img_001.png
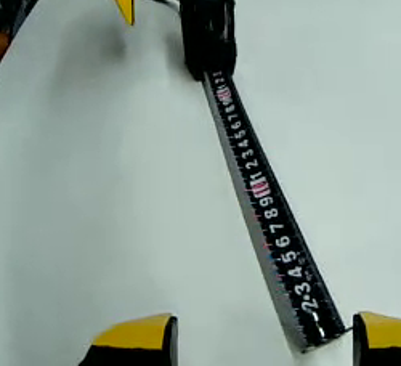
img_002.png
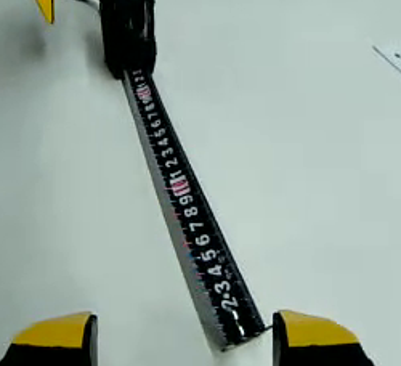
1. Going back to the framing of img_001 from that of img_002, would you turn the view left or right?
left
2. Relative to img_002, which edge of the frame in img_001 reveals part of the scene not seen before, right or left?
left
